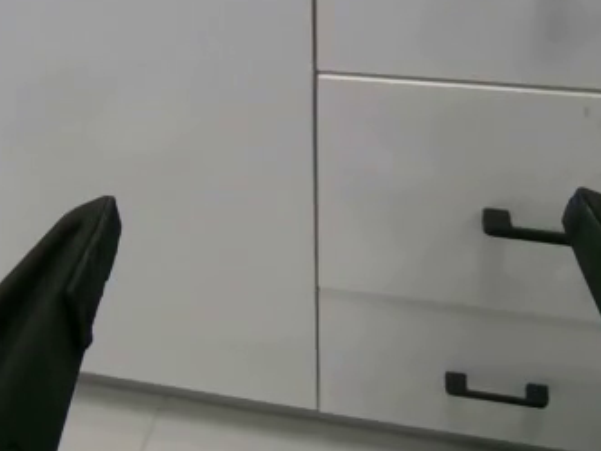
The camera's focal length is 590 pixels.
I want to know how far the spot at (551,426) is from the camera. Report lengths in millimeters. roughly 624 millimeters
Does the camera see the spot at (457,183) from a shorter distance than the spot at (507,35)? no
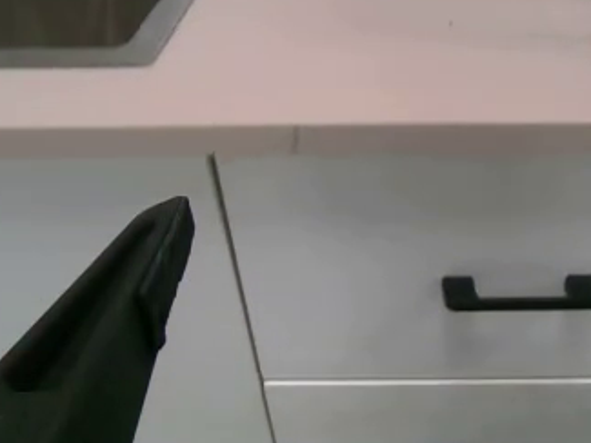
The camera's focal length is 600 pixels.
I want to know how far the spot at (15,60) is from the camera. Report lengths in millimeters. roughly 357 millimeters
Does the camera see the spot at (333,429) from a shorter distance than the spot at (340,186)? no
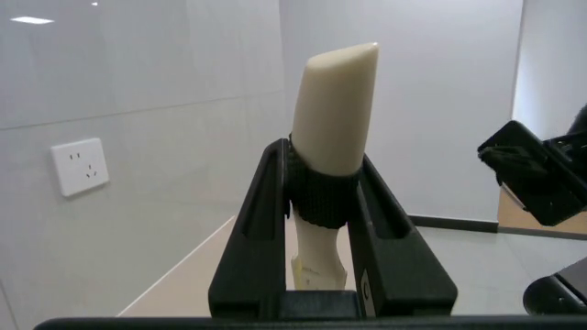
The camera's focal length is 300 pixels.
I want to know how far the spot at (61,291) is from the camera. Report lengths in millimeters. roughly 480 millimeters
Does the camera see the spot at (236,175) from a shorter distance than the spot at (175,241)? no
